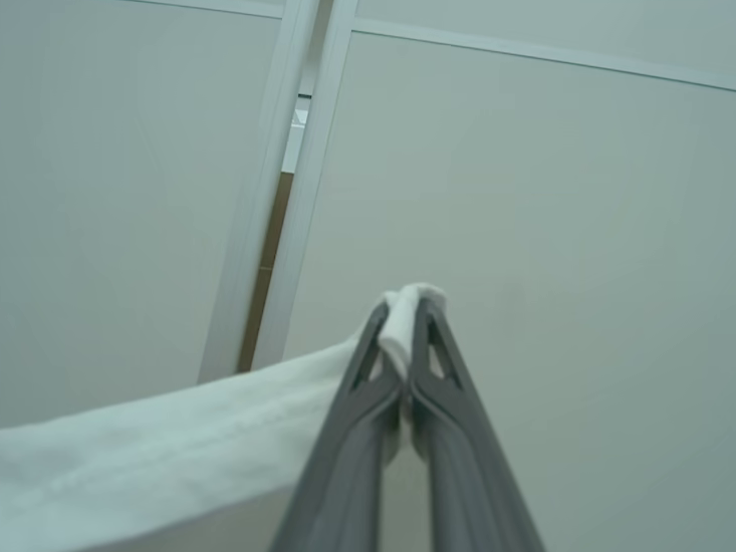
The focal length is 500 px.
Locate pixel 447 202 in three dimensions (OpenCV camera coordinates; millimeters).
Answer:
(95, -88, 592)

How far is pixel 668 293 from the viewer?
561 millimetres

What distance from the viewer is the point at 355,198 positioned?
597mm

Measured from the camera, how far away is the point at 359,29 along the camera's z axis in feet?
2.058

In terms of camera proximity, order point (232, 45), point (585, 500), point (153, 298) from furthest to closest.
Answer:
1. point (232, 45)
2. point (153, 298)
3. point (585, 500)

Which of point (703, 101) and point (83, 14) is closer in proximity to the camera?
point (703, 101)

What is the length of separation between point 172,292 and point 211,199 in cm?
12.2

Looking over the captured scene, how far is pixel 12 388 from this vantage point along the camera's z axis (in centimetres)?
57.8

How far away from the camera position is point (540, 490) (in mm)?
525

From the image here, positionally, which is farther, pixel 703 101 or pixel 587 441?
pixel 703 101

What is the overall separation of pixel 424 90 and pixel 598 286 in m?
0.318

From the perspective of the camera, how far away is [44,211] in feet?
2.023

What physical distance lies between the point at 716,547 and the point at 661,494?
80mm

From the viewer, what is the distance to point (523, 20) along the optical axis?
609 mm

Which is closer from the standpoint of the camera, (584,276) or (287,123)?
(584,276)

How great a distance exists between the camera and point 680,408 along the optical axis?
53.7 cm

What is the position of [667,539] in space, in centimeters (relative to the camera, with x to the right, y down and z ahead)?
(32.0, 28.3, 51.1)

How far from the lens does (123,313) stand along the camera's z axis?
587 millimetres

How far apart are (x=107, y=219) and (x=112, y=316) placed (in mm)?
121

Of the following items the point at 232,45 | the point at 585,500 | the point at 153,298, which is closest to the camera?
the point at 585,500

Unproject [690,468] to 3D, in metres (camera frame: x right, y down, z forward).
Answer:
(0.354, 0.212, 0.524)

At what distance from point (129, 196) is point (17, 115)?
0.197 metres

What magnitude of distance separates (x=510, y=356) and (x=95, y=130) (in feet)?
1.917
